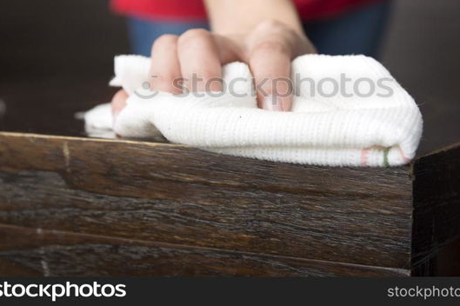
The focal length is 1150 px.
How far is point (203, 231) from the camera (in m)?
0.737
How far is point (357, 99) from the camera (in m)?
0.731
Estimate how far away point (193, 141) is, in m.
0.719
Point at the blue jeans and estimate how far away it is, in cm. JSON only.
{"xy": [318, 31], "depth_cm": 144.6}
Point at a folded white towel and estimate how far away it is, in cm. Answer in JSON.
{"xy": [303, 133], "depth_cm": 68.6}
